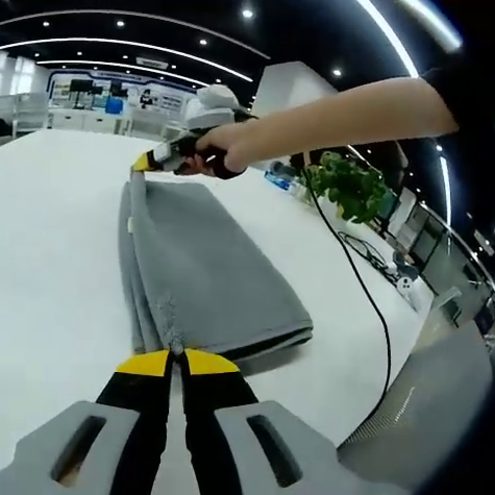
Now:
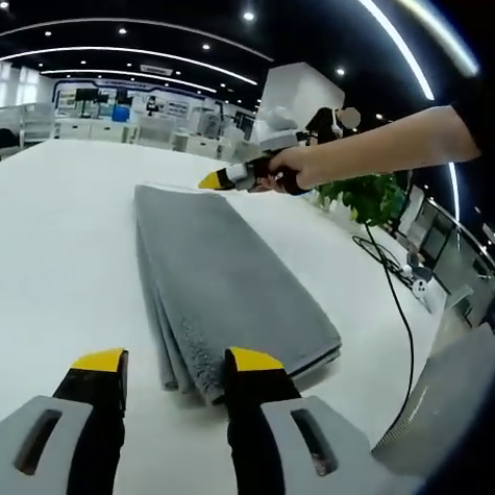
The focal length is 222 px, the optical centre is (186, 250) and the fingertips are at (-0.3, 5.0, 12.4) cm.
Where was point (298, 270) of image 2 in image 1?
[276, 259]
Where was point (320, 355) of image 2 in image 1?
[288, 332]
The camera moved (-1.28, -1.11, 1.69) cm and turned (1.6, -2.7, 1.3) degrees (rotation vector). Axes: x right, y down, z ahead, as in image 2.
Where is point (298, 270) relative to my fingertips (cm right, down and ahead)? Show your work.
Same point in image 1: (276, 259)
Lens distortion: too large to triangulate
Estimated depth ≈ 31.4 cm
Right of the camera ≈ 17.6 cm
Down from the camera ≈ 3.2 cm
Offset = (right, down, depth) - fingertips = (17.6, 3.2, 31.4) - (-0.3, 5.0, 12.4) = (17.9, -1.8, 19.0) cm
Between the fingers? no
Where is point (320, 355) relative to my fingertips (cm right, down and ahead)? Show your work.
Same point in image 1: (288, 332)
Lens distortion: too large to triangulate
Estimated depth ≈ 14.1 cm
Right of the camera ≈ 11.0 cm
Down from the camera ≈ 8.6 cm
Offset = (right, down, depth) - fingertips = (11.0, 8.6, 14.1) - (-0.3, 5.0, 12.4) = (11.3, 3.6, 1.7) cm
Between the fingers? no
